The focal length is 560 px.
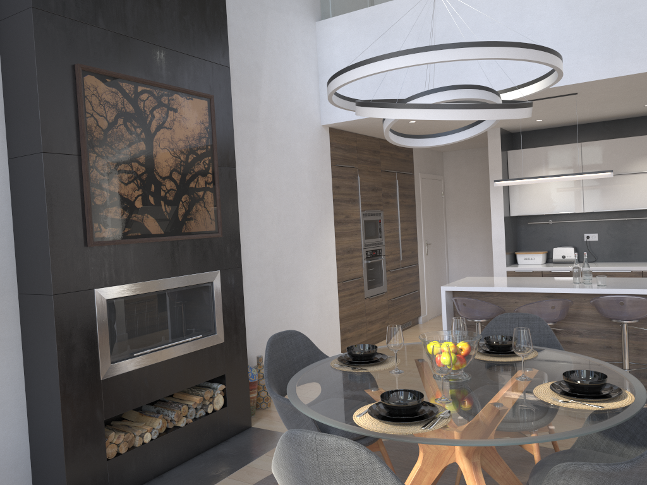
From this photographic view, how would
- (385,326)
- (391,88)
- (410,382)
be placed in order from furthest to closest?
(385,326)
(391,88)
(410,382)

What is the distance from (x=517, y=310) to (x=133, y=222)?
3131mm

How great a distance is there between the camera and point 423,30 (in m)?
5.13

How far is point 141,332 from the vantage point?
3.37m

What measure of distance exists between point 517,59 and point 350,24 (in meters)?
3.82

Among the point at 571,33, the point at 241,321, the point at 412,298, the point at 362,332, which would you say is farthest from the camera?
the point at 412,298

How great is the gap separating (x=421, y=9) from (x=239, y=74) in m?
1.81

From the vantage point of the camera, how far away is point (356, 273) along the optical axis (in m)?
6.30

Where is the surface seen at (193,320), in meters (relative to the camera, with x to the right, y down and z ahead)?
(-0.87, 0.52, 3.74)

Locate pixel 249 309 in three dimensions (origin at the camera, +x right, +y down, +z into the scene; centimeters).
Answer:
(-62, 56, 471)

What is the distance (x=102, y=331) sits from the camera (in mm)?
3128

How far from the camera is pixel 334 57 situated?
5634 mm

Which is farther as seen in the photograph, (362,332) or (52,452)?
(362,332)

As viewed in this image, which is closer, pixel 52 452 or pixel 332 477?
pixel 332 477

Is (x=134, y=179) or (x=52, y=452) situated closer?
(x=52, y=452)

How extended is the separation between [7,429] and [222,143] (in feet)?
7.24

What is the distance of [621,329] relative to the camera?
14.3 ft

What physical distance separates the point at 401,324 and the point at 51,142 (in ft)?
17.6

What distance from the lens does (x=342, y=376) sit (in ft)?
8.65

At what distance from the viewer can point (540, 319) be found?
10.7 ft

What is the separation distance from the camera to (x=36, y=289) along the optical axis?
2.96 metres

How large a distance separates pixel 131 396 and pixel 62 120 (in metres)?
1.60

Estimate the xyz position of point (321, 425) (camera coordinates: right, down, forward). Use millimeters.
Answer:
(-8, 920, 2808)
